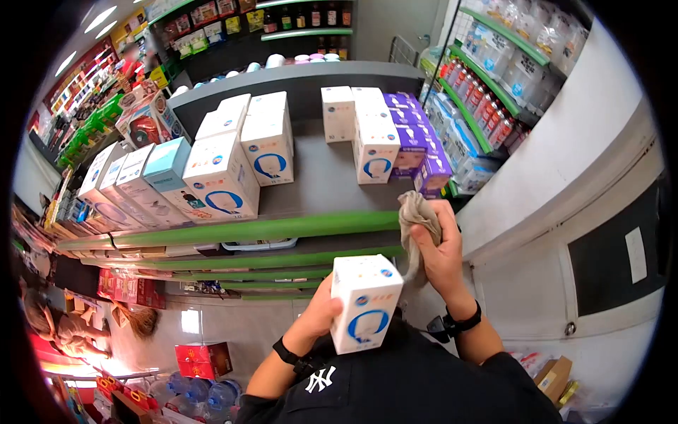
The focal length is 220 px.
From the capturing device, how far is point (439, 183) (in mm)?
369

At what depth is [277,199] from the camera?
0.428 m

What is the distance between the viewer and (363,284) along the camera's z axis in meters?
0.245

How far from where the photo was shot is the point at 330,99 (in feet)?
1.238

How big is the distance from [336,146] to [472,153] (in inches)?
42.32

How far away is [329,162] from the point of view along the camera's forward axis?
0.476 meters

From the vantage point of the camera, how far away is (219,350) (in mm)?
1341

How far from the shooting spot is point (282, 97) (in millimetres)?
357

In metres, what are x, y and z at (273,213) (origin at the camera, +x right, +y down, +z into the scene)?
(-0.134, -0.027, 0.420)

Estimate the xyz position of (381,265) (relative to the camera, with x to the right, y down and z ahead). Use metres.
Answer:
(0.053, 0.050, 0.276)

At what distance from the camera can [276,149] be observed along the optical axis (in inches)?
13.31

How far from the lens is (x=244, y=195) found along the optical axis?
338 mm

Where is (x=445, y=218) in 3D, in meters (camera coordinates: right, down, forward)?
(0.152, -0.012, 0.287)
